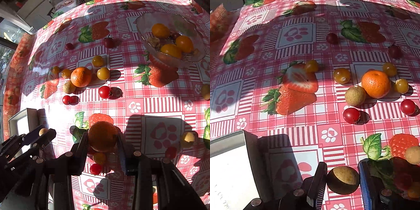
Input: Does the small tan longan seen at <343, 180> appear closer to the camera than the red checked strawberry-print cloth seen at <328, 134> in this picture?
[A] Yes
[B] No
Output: A
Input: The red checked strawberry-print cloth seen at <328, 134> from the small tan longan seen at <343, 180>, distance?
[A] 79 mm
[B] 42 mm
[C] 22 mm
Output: A
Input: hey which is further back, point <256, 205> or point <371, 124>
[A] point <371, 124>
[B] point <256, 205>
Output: A
